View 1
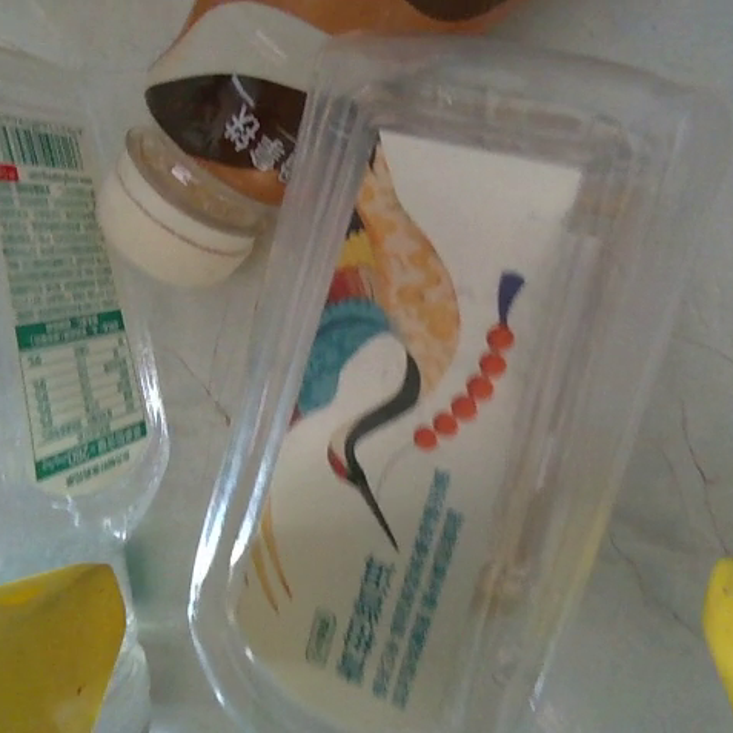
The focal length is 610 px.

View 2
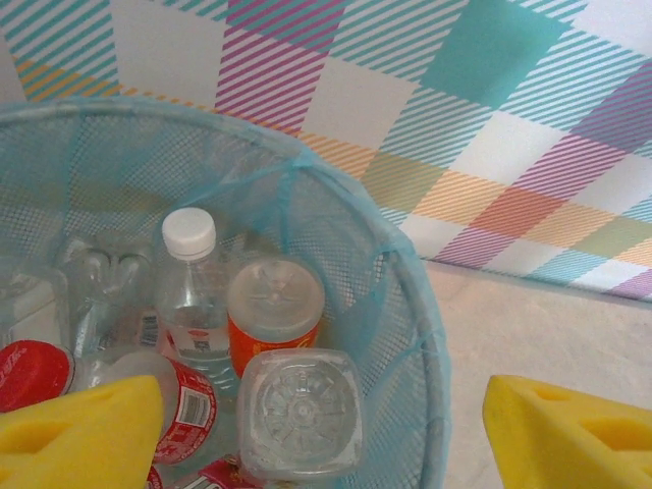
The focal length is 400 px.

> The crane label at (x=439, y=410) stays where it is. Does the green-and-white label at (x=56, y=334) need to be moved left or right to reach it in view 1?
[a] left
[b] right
b
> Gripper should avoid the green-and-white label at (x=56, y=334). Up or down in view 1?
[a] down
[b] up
a
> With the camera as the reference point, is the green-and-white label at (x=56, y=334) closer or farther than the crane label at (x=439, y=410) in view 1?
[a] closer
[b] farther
b
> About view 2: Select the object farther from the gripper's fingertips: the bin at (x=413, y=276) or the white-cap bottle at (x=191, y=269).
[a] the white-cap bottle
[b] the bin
a
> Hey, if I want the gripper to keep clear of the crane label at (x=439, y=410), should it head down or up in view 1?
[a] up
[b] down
b
